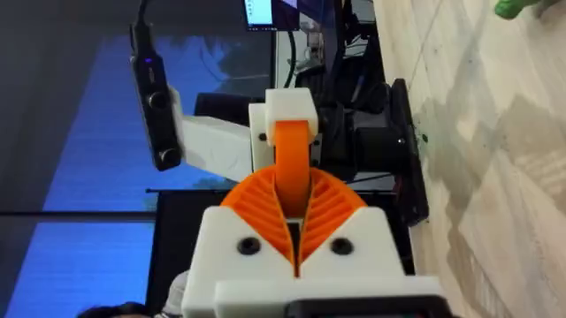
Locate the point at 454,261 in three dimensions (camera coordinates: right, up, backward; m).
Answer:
(0.168, -0.108, -0.323)

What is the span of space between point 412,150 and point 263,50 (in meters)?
2.530

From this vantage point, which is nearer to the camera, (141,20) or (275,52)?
(141,20)

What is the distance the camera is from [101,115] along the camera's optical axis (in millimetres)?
2619

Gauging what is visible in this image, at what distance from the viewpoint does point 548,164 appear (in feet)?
0.684

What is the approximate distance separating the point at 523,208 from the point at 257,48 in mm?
2736

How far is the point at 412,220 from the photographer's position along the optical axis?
1.333 feet

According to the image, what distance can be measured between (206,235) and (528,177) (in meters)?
0.222

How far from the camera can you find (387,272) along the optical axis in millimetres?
121

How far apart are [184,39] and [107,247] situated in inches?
70.21

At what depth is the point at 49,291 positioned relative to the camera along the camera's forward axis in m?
2.239

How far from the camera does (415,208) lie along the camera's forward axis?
0.394 metres

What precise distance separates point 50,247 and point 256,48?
2178mm

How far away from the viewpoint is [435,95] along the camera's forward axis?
0.364 m

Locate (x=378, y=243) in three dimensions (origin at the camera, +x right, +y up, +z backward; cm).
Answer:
(3.8, -3.7, -13.3)

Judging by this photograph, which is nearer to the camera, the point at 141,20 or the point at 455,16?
the point at 141,20

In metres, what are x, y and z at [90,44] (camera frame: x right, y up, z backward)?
(-1.682, 0.944, -2.774)

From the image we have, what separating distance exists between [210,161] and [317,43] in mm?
1910

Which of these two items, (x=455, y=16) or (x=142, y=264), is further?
(x=142, y=264)

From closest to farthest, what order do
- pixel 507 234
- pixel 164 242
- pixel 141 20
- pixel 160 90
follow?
pixel 507 234, pixel 141 20, pixel 160 90, pixel 164 242

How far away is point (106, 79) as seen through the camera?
8.855 feet

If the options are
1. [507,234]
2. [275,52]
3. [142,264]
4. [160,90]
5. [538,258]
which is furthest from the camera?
[275,52]

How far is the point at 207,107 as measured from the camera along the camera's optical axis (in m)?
0.346
